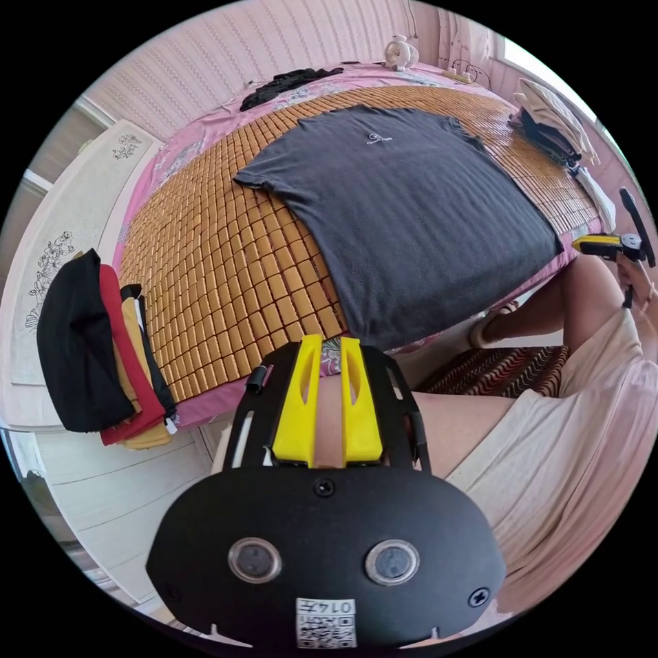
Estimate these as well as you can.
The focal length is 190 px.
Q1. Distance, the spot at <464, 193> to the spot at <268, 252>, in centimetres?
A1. 42.5 centimetres

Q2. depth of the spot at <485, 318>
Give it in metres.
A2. 0.780 metres

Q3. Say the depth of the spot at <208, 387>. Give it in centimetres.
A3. 33.7 centimetres

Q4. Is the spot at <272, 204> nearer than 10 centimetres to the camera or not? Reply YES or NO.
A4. NO

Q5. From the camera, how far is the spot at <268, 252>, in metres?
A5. 0.343 metres

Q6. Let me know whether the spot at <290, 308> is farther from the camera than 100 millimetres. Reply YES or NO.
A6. YES

